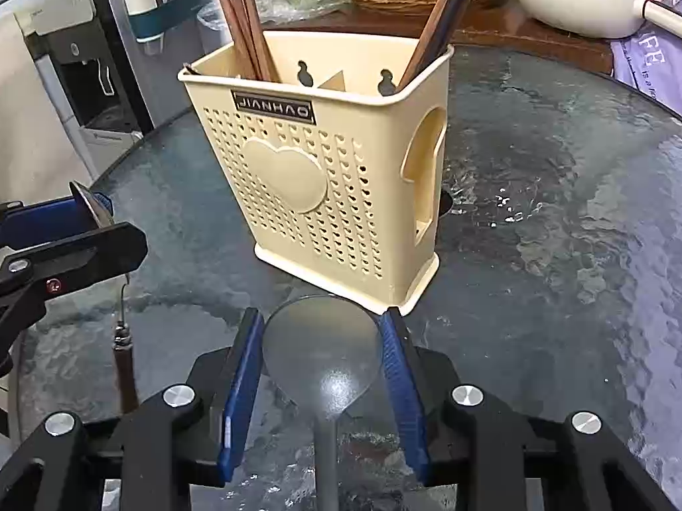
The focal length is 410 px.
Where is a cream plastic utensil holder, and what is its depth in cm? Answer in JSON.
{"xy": [333, 170], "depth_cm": 19.4}
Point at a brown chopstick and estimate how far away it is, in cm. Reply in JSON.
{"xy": [267, 67], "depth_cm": 25.7}
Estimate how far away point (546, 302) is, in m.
0.241
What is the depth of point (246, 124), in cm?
21.2
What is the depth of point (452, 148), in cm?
38.7
